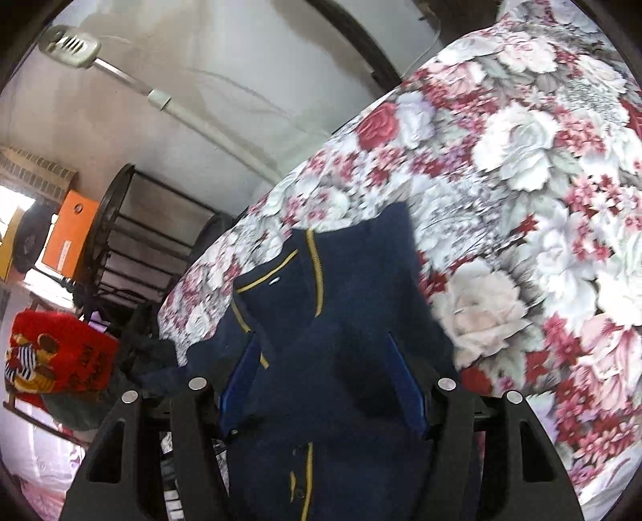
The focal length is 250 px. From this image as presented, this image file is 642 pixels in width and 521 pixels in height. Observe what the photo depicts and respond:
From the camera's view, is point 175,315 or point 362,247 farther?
point 175,315

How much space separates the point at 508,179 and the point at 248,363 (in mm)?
217

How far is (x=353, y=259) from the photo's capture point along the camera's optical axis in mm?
226

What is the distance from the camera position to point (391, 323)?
181 millimetres

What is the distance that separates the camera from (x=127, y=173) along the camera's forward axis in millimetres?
542

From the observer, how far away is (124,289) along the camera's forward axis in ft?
2.983

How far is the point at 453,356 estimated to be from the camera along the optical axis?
0.151 metres

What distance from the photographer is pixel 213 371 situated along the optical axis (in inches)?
3.24

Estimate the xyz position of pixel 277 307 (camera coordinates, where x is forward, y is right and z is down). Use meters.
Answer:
(0.270, -0.053, 0.043)

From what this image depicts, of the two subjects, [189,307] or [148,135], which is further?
[148,135]

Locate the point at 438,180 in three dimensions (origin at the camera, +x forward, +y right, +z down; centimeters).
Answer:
(19.4, 10.1, -7.9)

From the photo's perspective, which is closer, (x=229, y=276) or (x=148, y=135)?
(x=229, y=276)

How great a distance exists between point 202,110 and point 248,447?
753 mm

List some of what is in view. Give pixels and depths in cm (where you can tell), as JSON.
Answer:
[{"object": "black metal rack", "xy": [133, 249], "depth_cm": 85.0}, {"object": "V-neck", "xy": [281, 273], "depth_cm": 28.2}, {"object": "orange box", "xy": [70, 233]}]

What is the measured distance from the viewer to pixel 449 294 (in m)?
0.167

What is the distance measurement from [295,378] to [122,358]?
0.498 m

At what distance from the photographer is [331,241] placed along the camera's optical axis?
0.816ft

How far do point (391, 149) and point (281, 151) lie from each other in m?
0.534
